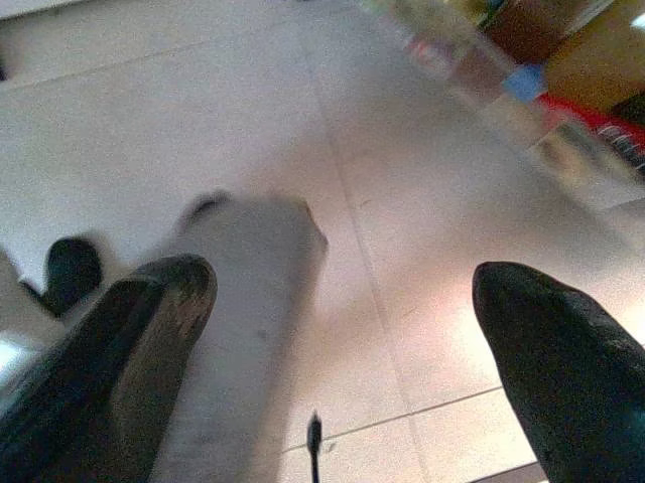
| the spot at pixel (209, 23) camera distance | 58.4cm |
| the spot at pixel (597, 321) ↔ the spot at pixel (185, 344) distance | 7.8cm |
| the spot at pixel (185, 344) depth (from camera) | 8.8cm |
| estimated depth of the spot at pixel (558, 453) | 7.1cm |
| deeper object, the spot at pixel (597, 321) vs the spot at pixel (303, 97) | The spot at pixel (303, 97) |
| distance camera to the spot at pixel (537, 388) | 7.6cm |
| camera range to the spot at pixel (516, 407) | 8.3cm |
